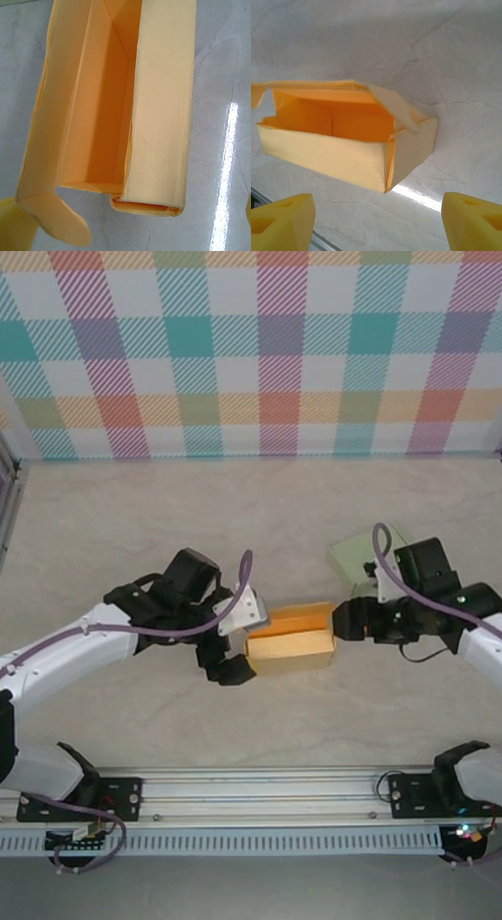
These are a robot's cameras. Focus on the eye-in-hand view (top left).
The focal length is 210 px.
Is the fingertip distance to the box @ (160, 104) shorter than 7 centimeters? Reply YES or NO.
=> YES
